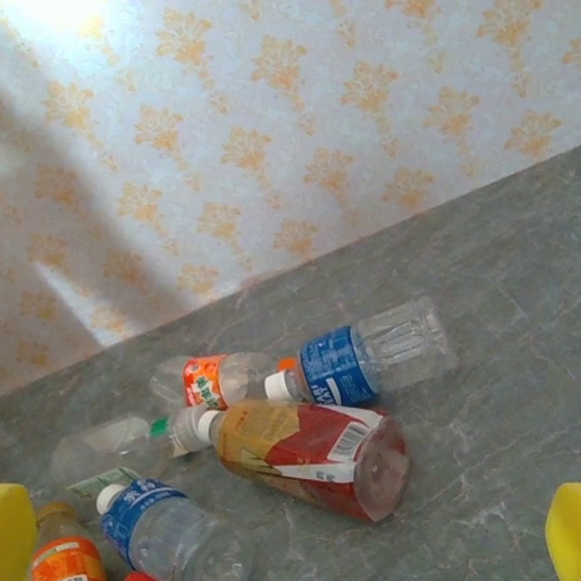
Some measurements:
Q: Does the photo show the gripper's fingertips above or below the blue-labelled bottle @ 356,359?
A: below
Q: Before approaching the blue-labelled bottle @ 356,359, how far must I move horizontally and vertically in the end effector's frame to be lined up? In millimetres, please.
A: right: 54 mm, then down: 141 mm
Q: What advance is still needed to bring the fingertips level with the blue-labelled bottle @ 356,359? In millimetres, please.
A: 286 mm
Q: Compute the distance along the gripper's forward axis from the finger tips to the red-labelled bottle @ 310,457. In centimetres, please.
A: 20.5 cm
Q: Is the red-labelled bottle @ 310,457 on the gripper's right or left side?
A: right
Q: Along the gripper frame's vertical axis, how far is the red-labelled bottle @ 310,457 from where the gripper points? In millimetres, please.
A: down: 170 mm
